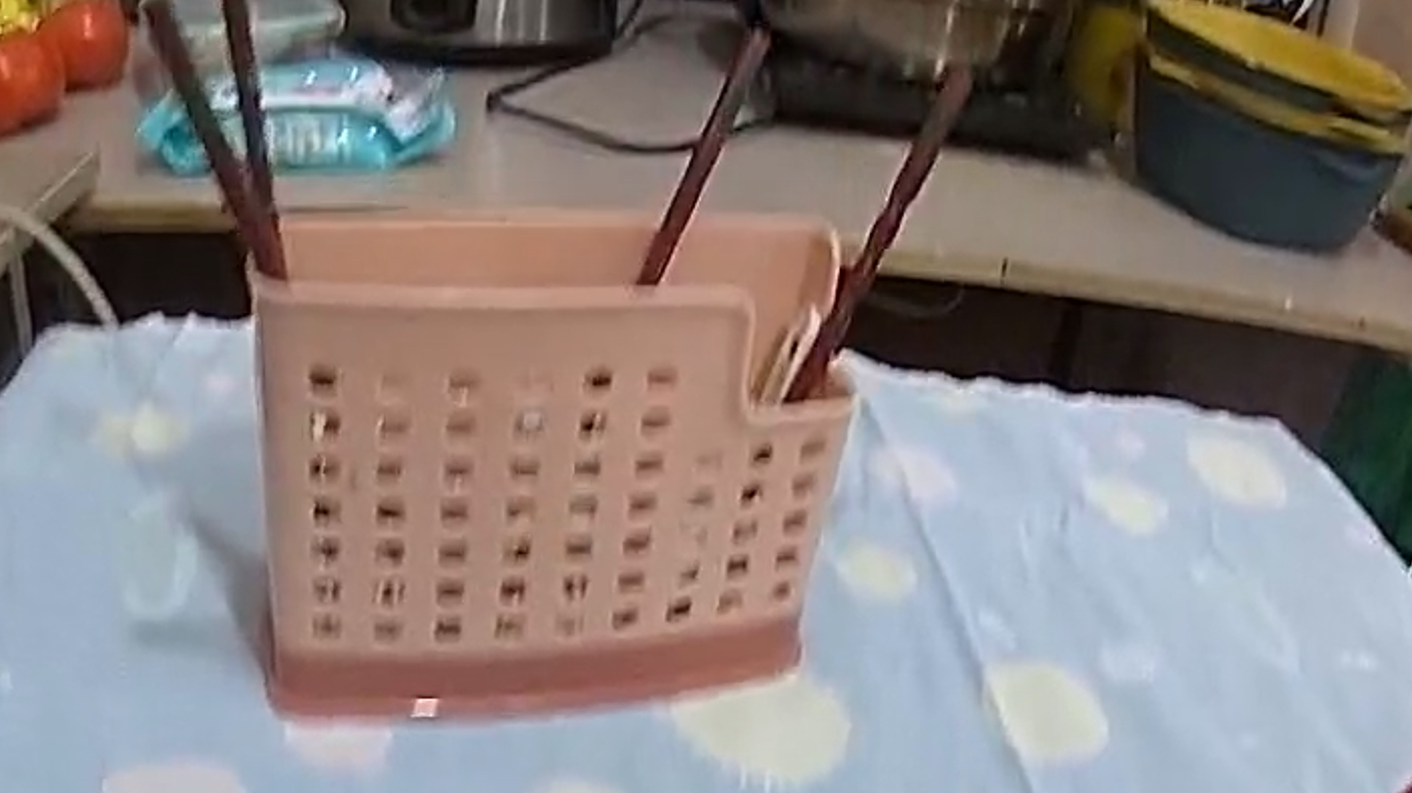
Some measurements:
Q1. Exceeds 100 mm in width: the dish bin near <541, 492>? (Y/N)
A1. Y.

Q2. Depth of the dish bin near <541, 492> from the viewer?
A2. Approx. 362 mm.

